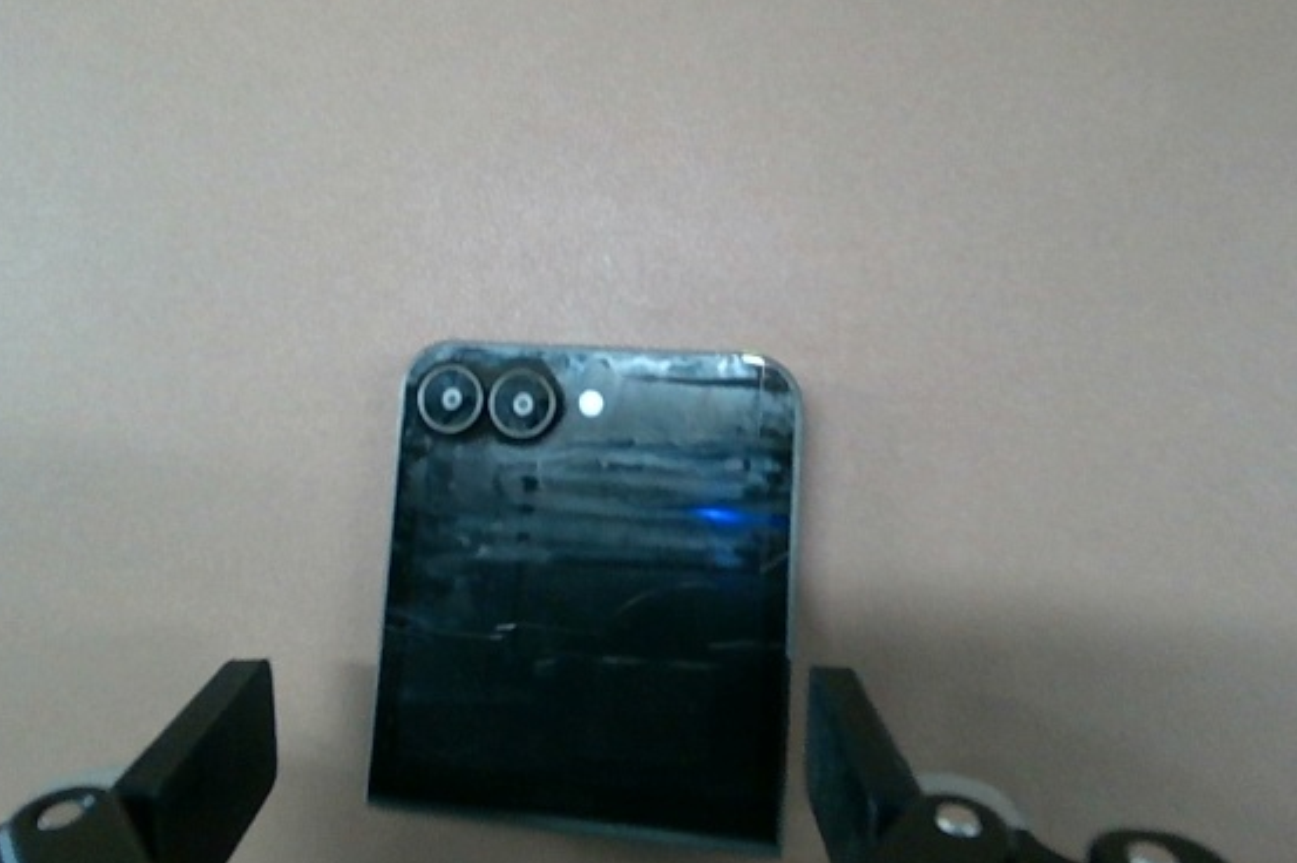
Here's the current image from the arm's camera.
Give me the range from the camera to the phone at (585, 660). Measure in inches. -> 6.3 inches or so.
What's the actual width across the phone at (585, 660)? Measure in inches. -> Somewhere near 2.9 inches.
